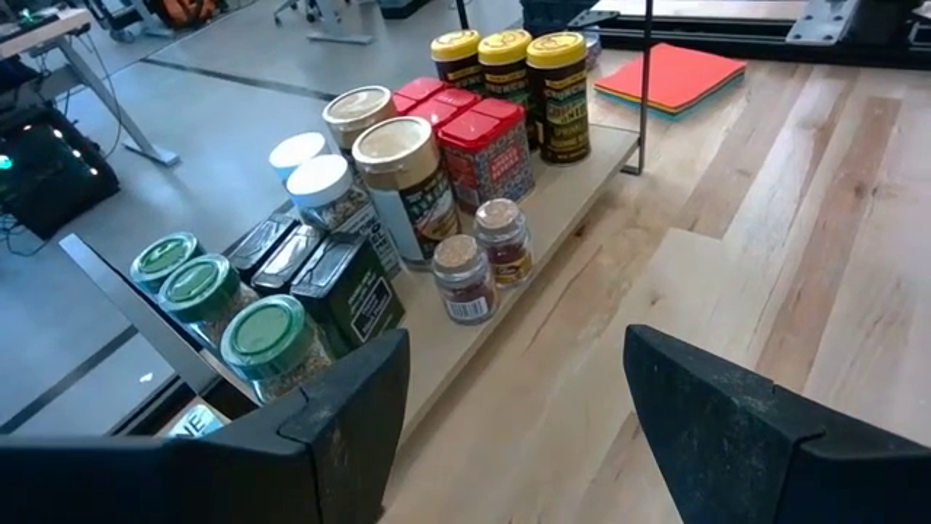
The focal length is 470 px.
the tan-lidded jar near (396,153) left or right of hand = left
